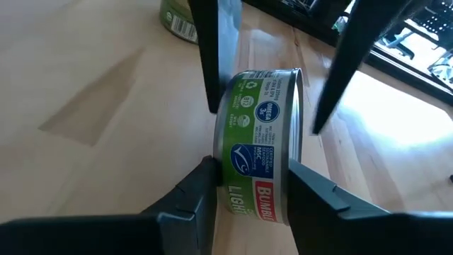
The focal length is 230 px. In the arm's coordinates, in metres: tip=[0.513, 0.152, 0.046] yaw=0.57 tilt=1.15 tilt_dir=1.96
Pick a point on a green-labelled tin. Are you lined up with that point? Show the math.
Green-labelled tin: pixel (260, 154)
Spot straight below the gripper: (253, 167)
Error right in the picture: about -0.005 m (measured parallel to the ground, though from here the point appears right of the landing spot)
Error up in the picture: about -0.005 m (measured parallel to the ground, though from here the point appears above the landing spot)
Picture right, in the arm's axes = (cos(yaw), sin(yaw)) = (cos(0.57), sin(0.57)) = (0.842, 0.540)
Picture up, in the arm's axes = (-sin(yaw), cos(yaw)) = (-0.540, 0.842)
Move = error right * picture right + error up * picture up = -0.005 * (0.842, 0.540) + (-0.005) * (-0.540, 0.842) = (-0.002, -0.007) m
Target = tip + move = (0.513, 0.152) + (-0.002, -0.007) = (0.511, 0.145) m
Distance to move = sqrt((-0.002)^2 + (-0.007)^2) = 0.007 m
Lined up (within 0.02 m)? 0.007 < 0.02, so yes
